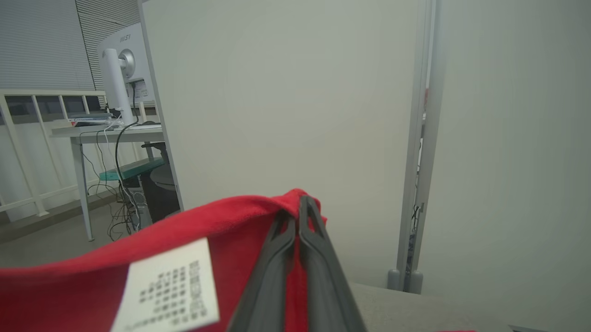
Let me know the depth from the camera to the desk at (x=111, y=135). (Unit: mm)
1132 millimetres.

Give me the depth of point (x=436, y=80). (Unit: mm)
602 millimetres.

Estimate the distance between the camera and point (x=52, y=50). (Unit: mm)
1926 millimetres.

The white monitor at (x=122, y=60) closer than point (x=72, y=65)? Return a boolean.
True

